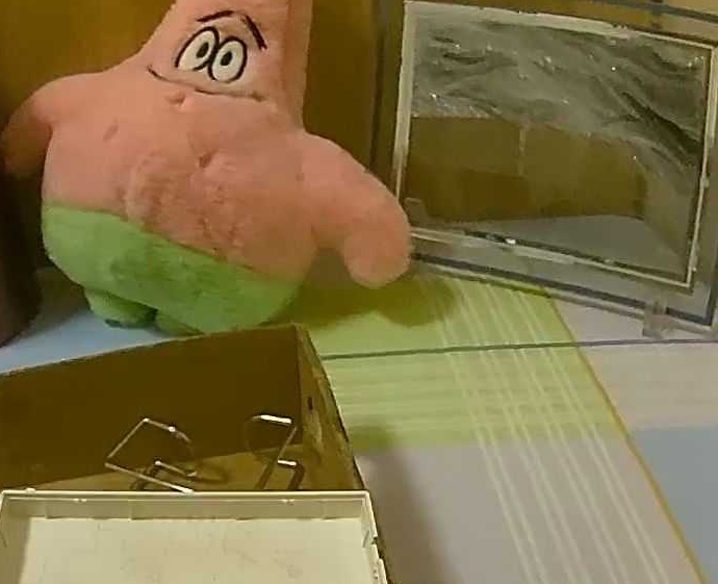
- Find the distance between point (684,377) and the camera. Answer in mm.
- About 392mm.
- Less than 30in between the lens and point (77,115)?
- Yep.
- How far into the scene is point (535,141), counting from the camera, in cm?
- About 43.9cm.
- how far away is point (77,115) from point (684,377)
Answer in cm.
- About 35.1cm.
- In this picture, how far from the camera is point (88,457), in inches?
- About 12.6in.
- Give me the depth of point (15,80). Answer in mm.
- About 440mm.
